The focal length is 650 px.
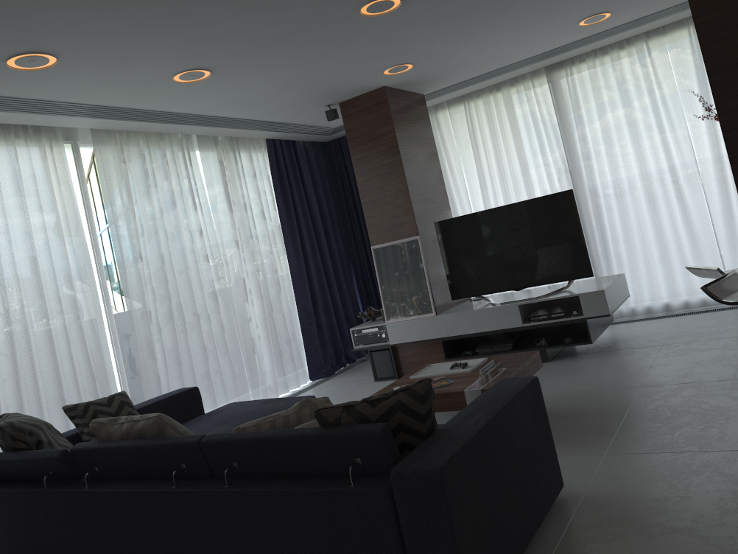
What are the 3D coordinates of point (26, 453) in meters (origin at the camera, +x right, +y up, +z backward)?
(-1.57, -0.81, -3.08)

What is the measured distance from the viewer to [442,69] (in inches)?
215

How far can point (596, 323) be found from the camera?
5157mm

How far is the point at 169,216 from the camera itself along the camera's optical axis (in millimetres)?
5524

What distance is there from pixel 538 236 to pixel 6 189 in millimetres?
3954

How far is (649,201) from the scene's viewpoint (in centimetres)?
598

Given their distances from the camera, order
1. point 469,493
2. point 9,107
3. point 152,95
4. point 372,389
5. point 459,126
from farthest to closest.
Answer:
point 459,126 > point 372,389 > point 152,95 > point 9,107 > point 469,493

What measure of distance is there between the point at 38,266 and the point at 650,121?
5.25 meters

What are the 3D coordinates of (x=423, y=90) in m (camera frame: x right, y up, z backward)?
(0.52, 1.78, -6.10)

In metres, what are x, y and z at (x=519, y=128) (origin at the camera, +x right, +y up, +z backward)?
(1.54, 1.52, -6.56)

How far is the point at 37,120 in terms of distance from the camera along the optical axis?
4432mm

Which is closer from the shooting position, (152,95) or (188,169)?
(152,95)

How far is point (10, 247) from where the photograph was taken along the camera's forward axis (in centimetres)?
437

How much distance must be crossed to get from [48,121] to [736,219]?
5.64 metres

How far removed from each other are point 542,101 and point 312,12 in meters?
3.50

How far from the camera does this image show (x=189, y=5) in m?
3.15

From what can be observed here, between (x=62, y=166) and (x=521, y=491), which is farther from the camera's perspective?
(x=62, y=166)

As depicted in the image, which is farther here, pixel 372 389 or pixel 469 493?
pixel 372 389

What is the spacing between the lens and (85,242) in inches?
191

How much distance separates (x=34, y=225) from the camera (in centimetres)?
458

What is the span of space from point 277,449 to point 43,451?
4.46 ft

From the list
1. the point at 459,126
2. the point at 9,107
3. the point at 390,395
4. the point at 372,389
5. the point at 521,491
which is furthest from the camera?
the point at 459,126

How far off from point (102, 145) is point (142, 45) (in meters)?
1.76
